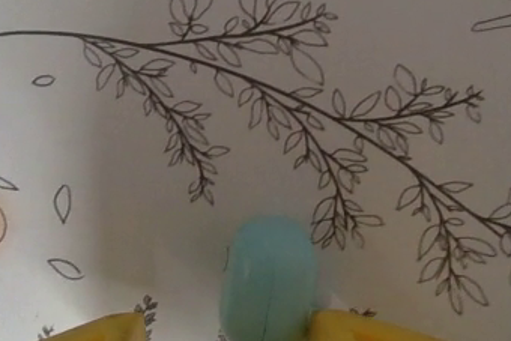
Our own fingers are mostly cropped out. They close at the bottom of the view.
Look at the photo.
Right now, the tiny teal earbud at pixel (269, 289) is 11 millimetres from the gripper tips.
